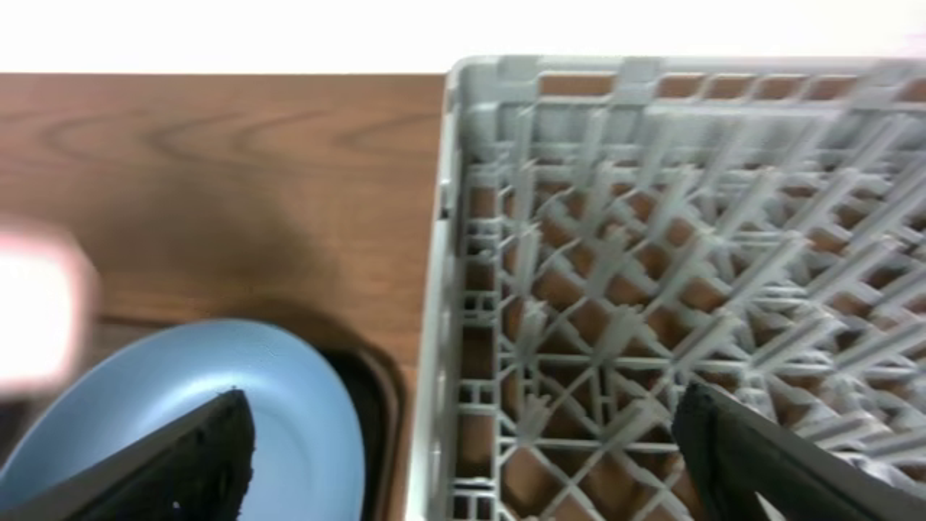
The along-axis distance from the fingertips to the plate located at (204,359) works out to 0.179 meters.
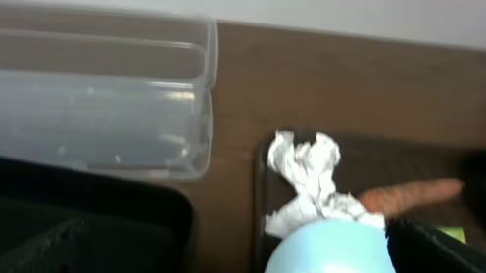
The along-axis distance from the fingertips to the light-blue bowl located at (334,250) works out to 0.078 meters.
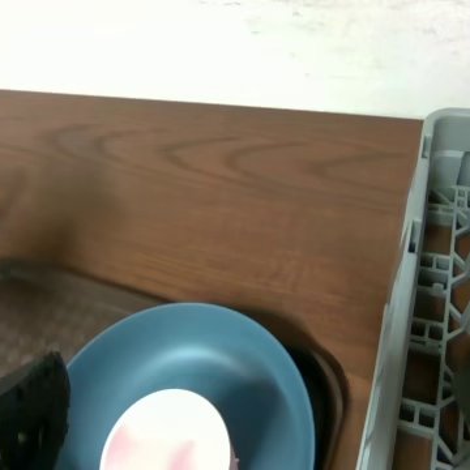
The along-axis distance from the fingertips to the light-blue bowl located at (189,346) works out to 0.209 meters.
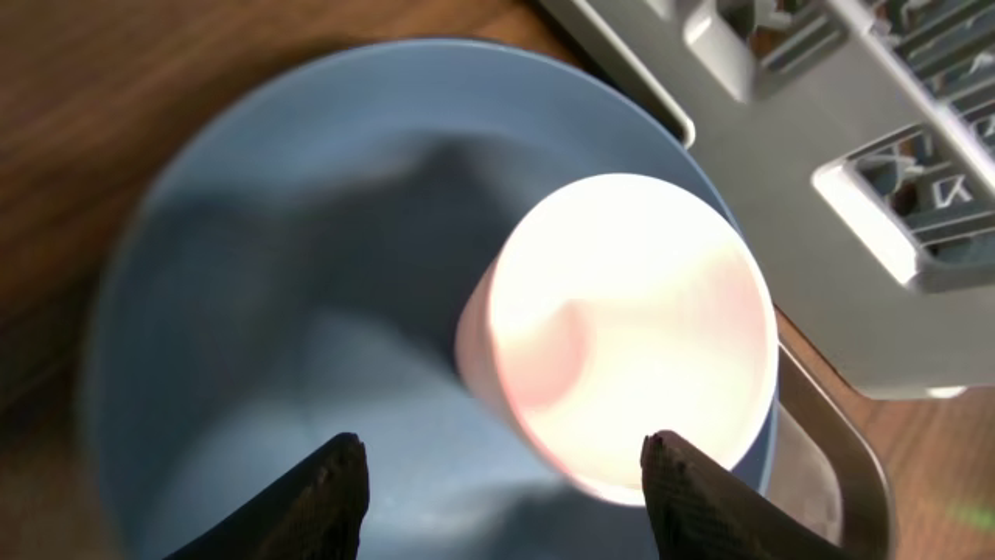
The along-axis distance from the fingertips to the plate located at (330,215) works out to 0.099 meters.
